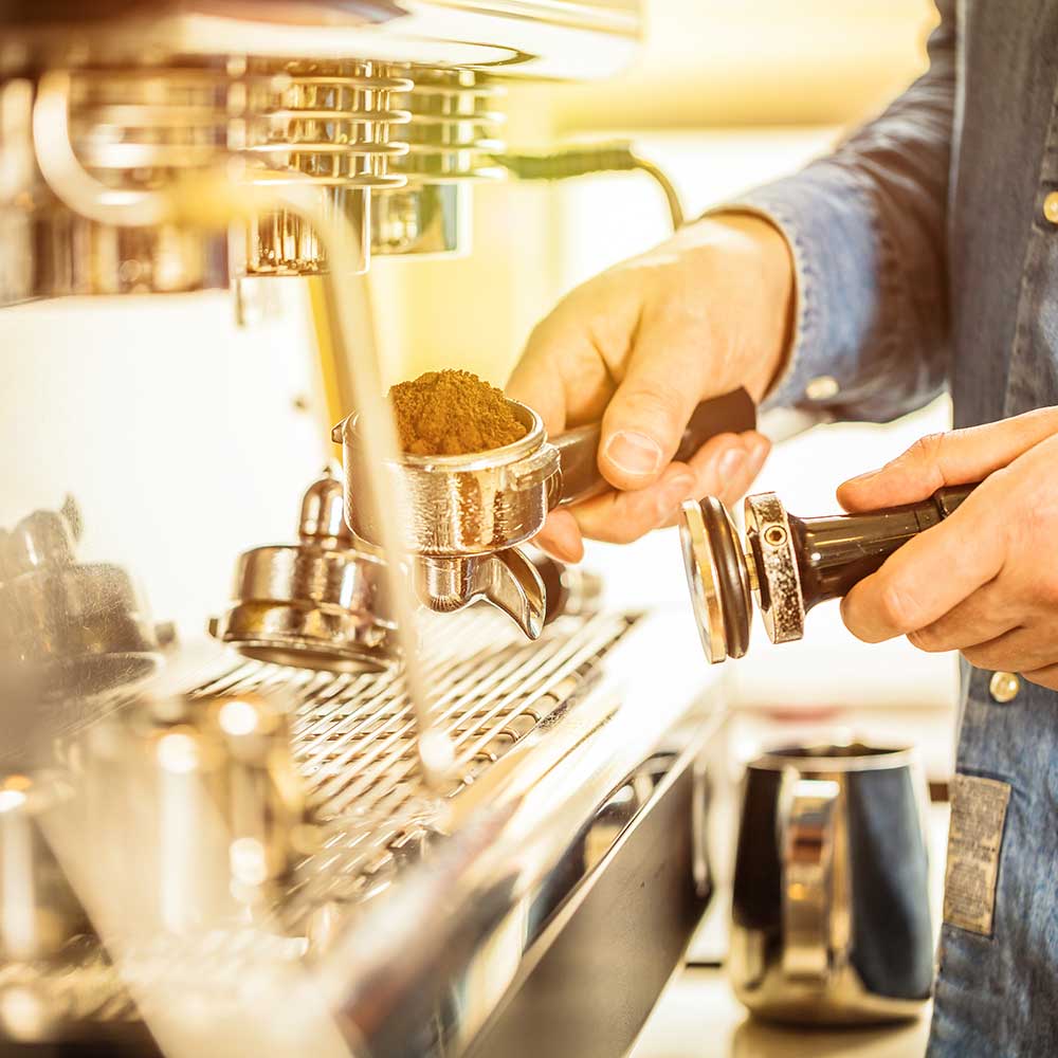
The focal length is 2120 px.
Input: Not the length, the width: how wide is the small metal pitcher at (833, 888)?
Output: 0.076 m
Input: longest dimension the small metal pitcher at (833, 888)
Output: 0.110 m
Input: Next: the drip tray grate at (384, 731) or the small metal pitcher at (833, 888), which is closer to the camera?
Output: the drip tray grate
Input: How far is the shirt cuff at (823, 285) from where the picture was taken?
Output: 0.880 m
